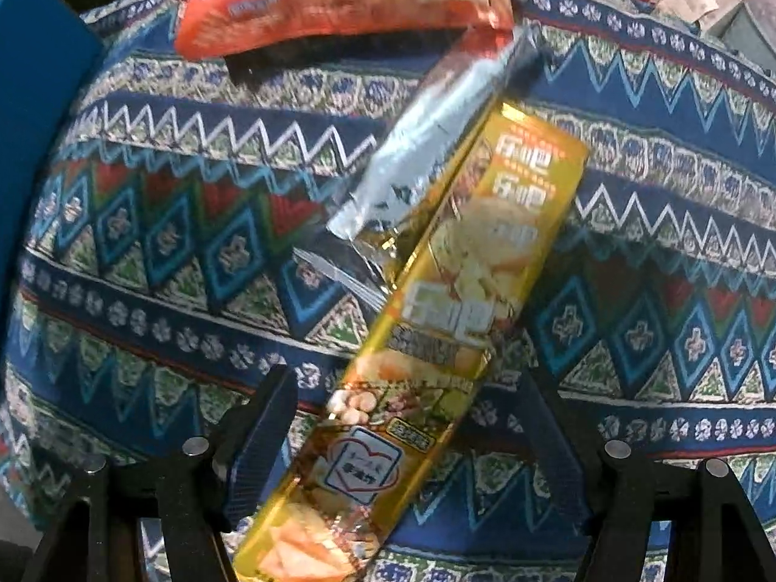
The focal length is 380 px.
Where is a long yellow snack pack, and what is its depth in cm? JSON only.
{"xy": [399, 401], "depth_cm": 11.0}
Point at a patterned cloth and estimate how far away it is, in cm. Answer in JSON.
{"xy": [163, 291], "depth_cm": 14.4}
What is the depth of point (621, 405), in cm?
13.7
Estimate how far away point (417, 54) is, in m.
0.161
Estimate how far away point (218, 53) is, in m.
0.135
